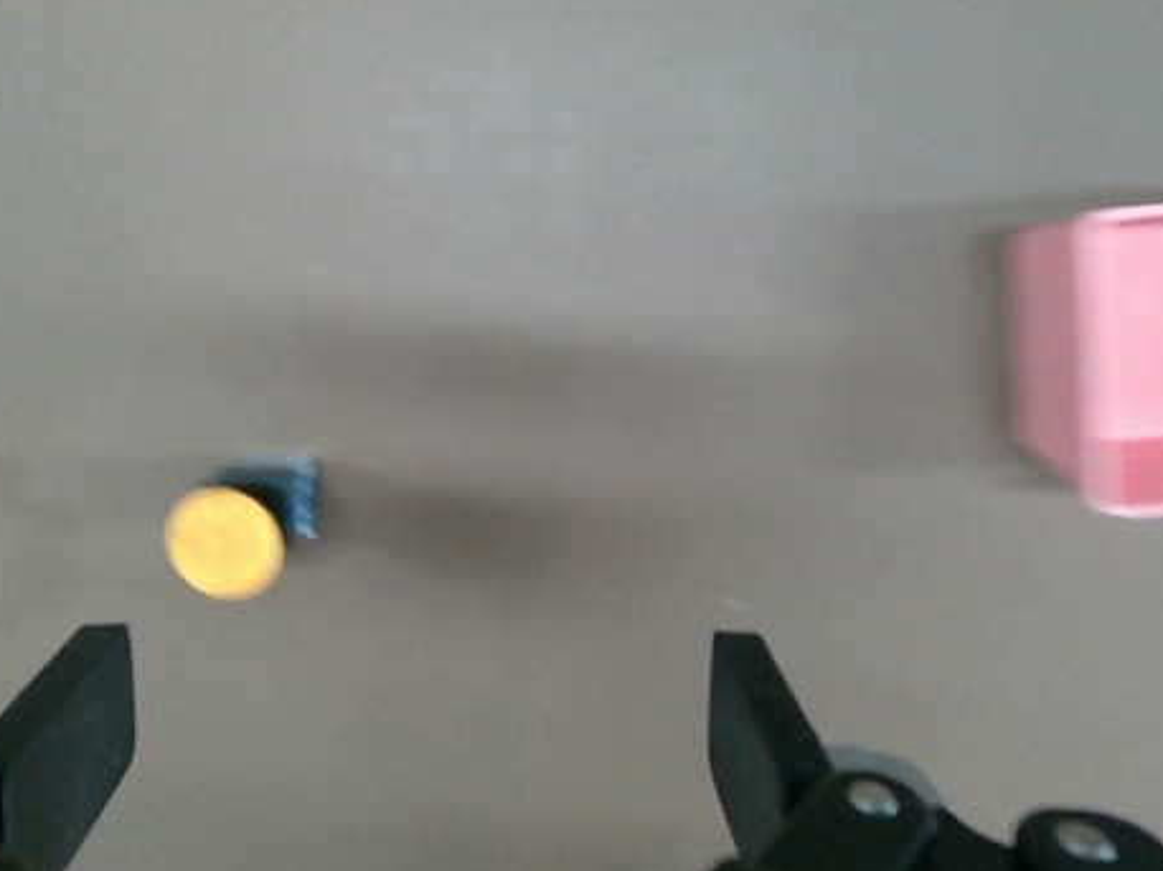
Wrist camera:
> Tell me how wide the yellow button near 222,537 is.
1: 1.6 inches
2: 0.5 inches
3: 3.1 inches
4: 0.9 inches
1
